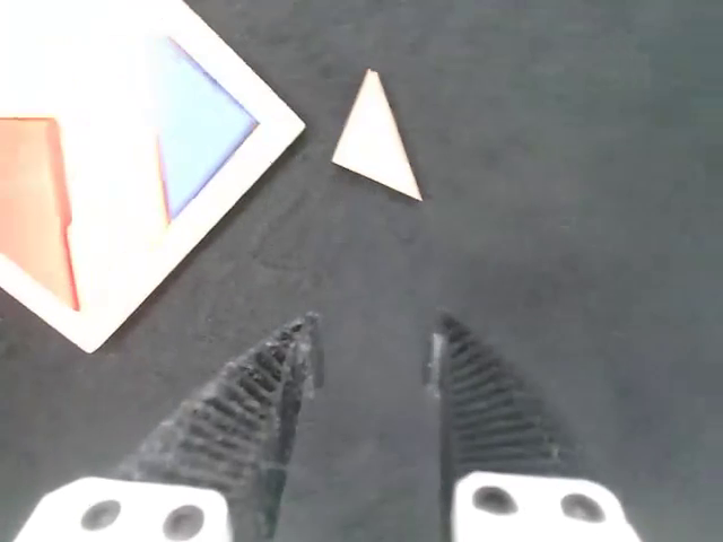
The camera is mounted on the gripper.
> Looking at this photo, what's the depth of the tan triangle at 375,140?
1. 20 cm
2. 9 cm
1.
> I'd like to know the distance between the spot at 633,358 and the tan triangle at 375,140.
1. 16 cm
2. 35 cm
1.
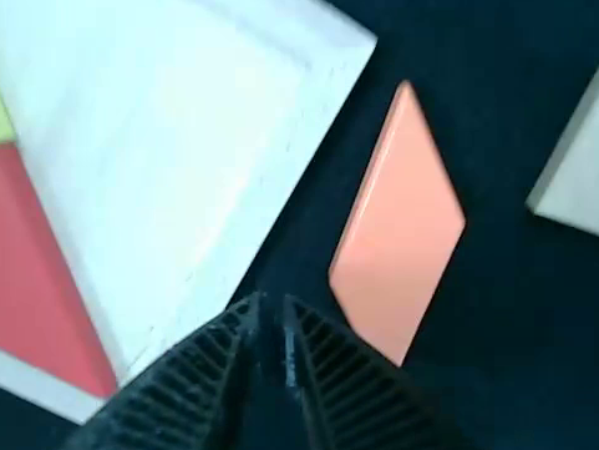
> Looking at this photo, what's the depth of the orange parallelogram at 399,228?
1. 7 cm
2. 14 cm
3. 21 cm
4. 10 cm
2.
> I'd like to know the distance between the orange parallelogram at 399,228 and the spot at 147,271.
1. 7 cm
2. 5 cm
1.
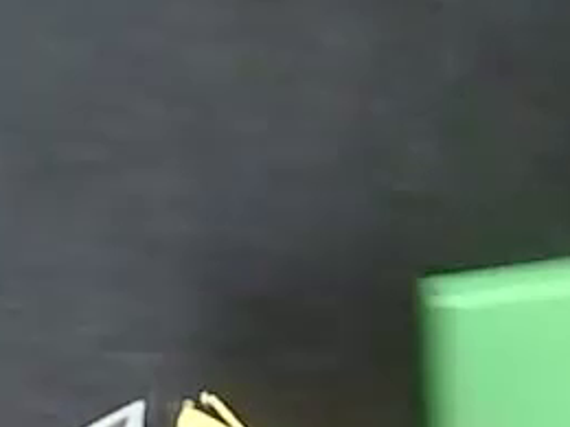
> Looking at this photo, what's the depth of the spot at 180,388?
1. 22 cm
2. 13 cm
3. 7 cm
2.
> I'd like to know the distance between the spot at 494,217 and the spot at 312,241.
2 cm
